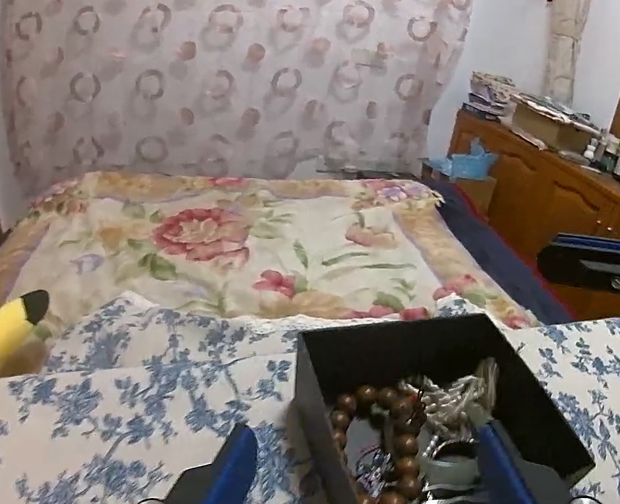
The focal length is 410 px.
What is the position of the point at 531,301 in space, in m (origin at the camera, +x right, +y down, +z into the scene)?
(0.540, 0.107, 0.884)

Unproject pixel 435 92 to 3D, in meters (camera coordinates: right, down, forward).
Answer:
(0.628, -0.877, 1.978)

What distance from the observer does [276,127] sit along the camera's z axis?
195.3 centimetres

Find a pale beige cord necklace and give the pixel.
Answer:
(468, 388)

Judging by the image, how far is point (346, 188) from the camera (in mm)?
1345

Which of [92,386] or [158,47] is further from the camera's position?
[158,47]

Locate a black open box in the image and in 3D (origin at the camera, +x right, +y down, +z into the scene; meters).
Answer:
(324,359), at (0.008, 0.062, 0.228)

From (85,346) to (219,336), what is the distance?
0.719 feet

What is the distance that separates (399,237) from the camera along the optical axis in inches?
42.90

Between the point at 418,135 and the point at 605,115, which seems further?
the point at 418,135

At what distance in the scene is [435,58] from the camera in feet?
6.150

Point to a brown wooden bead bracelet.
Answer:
[396,451]

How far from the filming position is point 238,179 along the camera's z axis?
1320mm

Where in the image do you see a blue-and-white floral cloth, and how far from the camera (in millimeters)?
(107,437), 205 millimeters

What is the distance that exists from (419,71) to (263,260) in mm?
1520

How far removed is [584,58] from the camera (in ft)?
5.245

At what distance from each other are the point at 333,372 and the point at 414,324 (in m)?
0.057

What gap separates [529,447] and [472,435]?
1.46 inches

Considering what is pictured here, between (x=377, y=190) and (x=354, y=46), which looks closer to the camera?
(x=377, y=190)

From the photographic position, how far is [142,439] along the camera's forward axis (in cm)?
20.8

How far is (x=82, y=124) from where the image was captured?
1.670 metres
